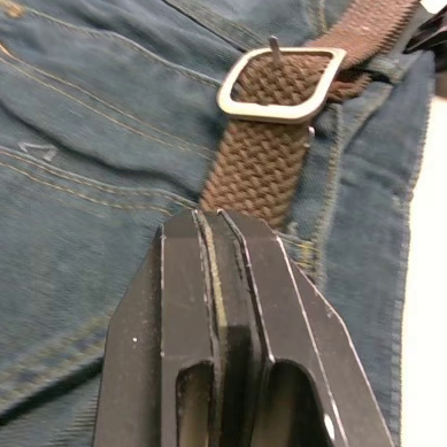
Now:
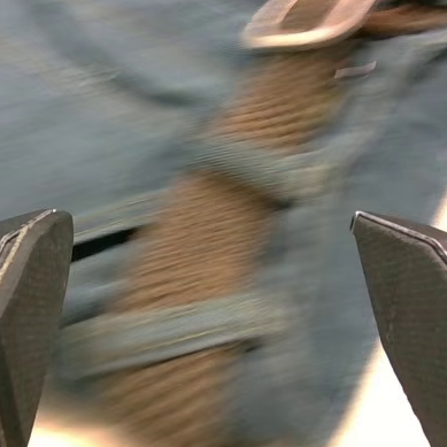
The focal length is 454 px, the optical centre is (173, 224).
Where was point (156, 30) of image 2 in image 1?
[95, 96]
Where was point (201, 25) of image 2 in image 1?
[139, 91]
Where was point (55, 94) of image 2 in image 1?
[1, 175]
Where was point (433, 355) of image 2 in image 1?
on the gripper
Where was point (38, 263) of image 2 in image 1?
on the gripper
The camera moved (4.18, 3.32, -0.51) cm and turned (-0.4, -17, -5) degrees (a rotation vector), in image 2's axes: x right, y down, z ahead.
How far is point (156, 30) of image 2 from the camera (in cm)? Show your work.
In image 1: (95, 96)
Lens distortion: small
With the camera's turn undone = (95, 96) rotated by (0.4, 17, 5) degrees = (242, 93)
Shift in x = 242 - 156 = 86 px
Pixels from centre = 242 - 173 = 69 px
Depth = (focal length * move right - pixels from centre * move ahead) / shift = (454 * 4.18 - 69 * (-0.51)) / 86 = (1897.72 - (-35.19)) / 86 = 1932.91 / 86 = 22.5 cm
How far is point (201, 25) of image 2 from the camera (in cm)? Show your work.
In image 1: (139, 91)
Lens distortion: small
With the camera's turn undone = (139, 91) rotated by (0.4, 17, 5) degrees = (288, 87)
Shift in x = 288 - 201 = 87 px
Pixels from centre = 288 - 173 = 115 px
Depth = (focal length * move right - pixels from centre * move ahead) / shift = (454 * 4.18 - 115 * (-0.51)) / 87 = (1897.72 - (-58.65)) / 87 = 1956.37 / 87 = 22.5 cm
